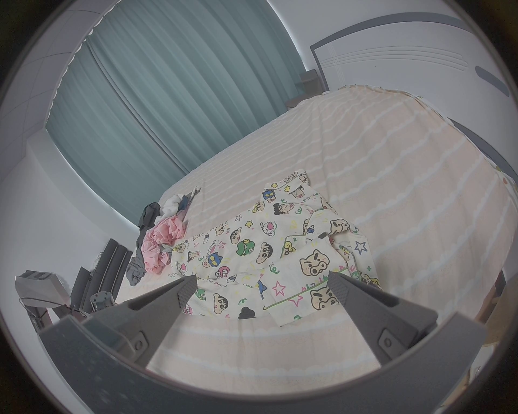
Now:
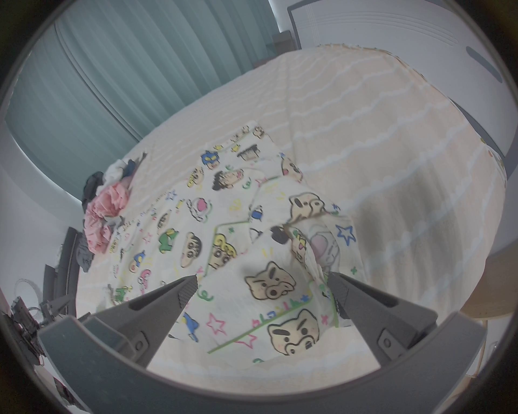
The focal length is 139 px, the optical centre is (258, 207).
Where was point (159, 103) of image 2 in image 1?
[203, 141]
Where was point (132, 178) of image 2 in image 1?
[186, 211]
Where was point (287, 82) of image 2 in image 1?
[321, 135]
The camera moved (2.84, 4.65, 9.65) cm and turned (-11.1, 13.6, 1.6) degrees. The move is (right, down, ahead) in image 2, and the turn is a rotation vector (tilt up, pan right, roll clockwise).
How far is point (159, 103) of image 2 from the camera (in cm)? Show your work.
In image 1: (203, 141)
Lens distortion: too large to triangulate
Depth by eye ≈ 95.5 cm
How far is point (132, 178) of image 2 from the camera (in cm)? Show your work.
In image 1: (186, 211)
Lens distortion: too large to triangulate
Depth by eye ≈ 50.7 cm
